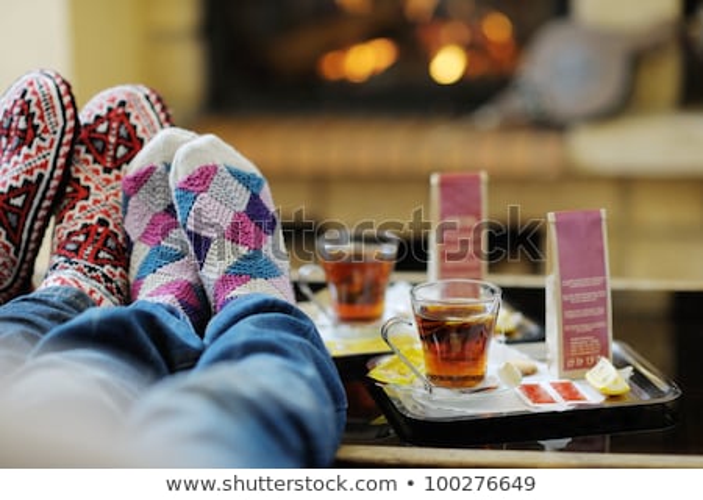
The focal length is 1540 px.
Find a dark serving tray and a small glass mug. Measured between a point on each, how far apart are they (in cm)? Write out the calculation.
Dark serving tray: pixel (542, 424), depth ≈ 132.8 cm
Small glass mug: pixel (452, 332), depth ≈ 136.6 cm
Difference across the image ≈ 10.8 cm
Depth difference = 136.6 - 132.8 = 3.8 cm
Straight-line distance = √(difference across the image² + depth difference²) = √(10.8² + 3.8²) = 11.4 cm
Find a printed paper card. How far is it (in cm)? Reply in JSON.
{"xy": [577, 291], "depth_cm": 141.7}
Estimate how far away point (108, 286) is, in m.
1.583
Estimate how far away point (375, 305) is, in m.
1.596
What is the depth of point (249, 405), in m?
1.156
